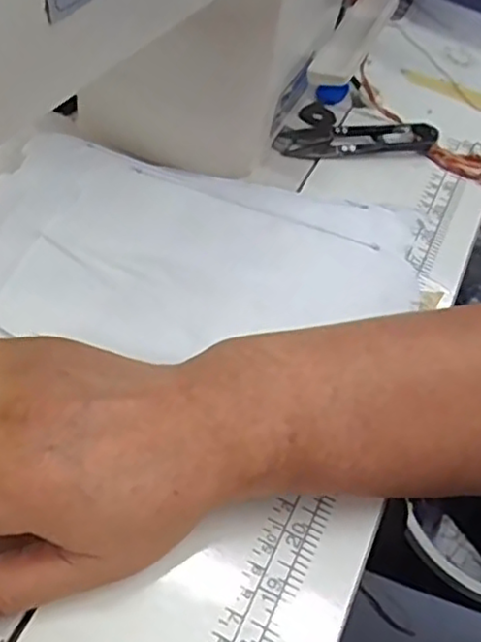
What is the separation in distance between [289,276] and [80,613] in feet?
0.623

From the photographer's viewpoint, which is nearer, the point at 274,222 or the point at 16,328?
the point at 16,328

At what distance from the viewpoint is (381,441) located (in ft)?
0.877

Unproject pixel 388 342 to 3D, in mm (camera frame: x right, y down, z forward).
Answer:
(62, 9, 284)

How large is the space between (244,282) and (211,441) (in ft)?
0.405

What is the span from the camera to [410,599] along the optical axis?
47.9cm

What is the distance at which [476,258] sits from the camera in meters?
0.766

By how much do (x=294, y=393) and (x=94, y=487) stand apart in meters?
0.082

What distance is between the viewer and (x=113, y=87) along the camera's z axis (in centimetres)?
37.9

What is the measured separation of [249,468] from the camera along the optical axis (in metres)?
0.255

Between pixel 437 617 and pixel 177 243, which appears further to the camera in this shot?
pixel 437 617

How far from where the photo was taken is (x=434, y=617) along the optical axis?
18.59 inches

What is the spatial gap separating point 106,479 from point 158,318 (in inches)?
4.44

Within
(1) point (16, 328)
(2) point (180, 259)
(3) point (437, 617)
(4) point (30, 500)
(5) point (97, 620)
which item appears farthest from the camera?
(3) point (437, 617)

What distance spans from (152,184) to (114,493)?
198mm

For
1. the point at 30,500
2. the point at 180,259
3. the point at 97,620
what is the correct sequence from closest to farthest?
the point at 30,500 → the point at 97,620 → the point at 180,259

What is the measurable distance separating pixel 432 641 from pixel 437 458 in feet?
0.734

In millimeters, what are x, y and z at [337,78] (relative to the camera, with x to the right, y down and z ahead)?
(53, -133, 368)

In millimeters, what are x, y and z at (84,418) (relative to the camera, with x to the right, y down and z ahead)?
(-55, 34, 244)

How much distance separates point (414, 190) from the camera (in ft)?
1.406

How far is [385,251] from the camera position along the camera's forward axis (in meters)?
0.381

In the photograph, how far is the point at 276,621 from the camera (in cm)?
26.3

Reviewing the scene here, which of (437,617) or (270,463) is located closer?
(270,463)
